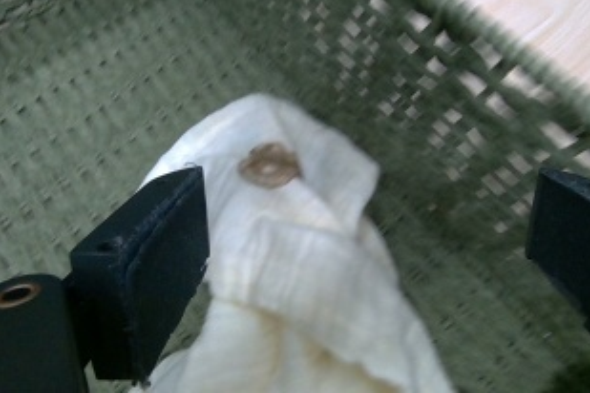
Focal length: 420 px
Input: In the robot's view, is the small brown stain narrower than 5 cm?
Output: Yep.
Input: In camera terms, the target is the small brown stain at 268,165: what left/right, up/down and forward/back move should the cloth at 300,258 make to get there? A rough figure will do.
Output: 2 cm to the left, then 4 cm up, then 3 cm forward.
